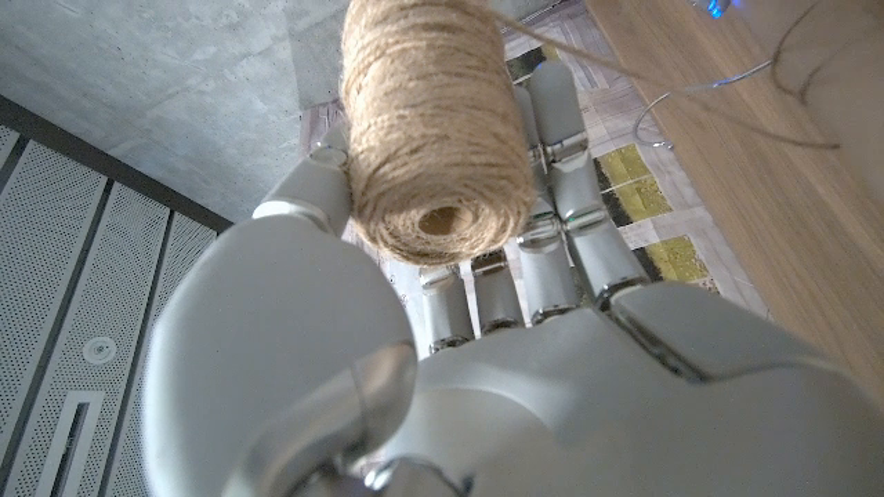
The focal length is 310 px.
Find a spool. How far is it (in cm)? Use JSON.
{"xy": [437, 166], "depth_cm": 8.1}
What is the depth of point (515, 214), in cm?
9.5
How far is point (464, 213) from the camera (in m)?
0.093
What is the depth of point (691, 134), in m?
0.508
